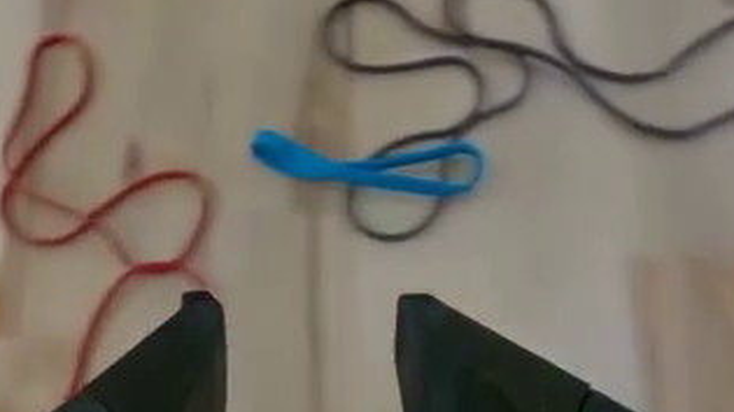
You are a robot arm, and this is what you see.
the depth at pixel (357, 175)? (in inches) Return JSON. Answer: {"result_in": 10.6}
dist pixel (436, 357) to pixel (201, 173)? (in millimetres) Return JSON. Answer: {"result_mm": 201}
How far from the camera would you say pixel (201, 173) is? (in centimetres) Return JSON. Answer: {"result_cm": 27.6}
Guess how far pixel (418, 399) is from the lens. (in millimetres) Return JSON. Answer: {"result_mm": 98}
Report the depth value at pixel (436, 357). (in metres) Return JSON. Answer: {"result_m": 0.090}
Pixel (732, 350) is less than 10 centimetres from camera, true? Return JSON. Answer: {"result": false}
